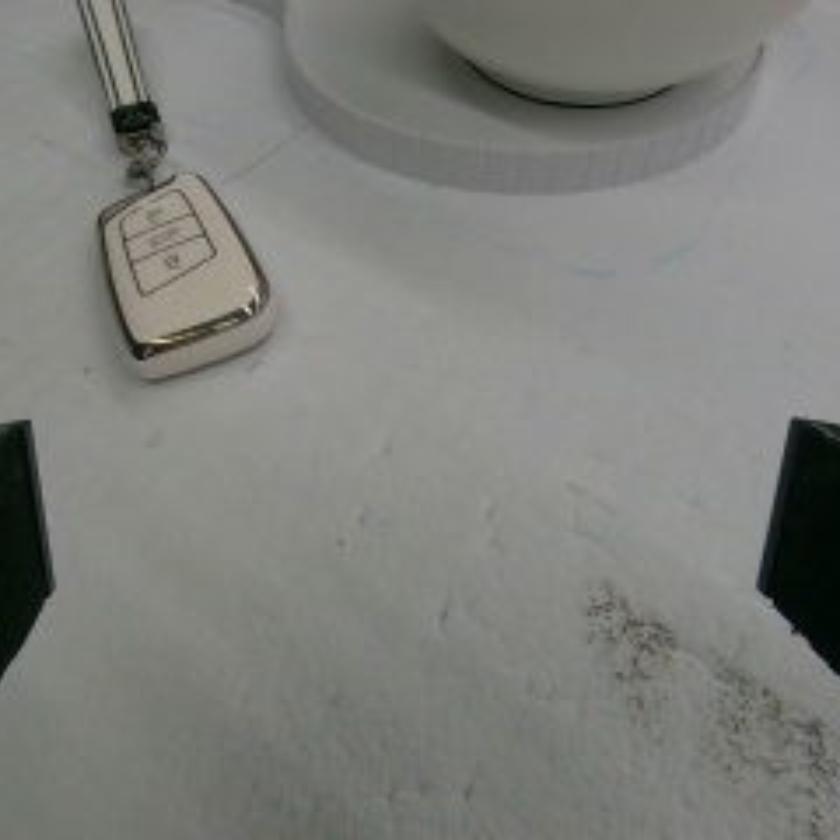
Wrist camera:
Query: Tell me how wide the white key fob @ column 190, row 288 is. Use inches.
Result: 1.5 inches.
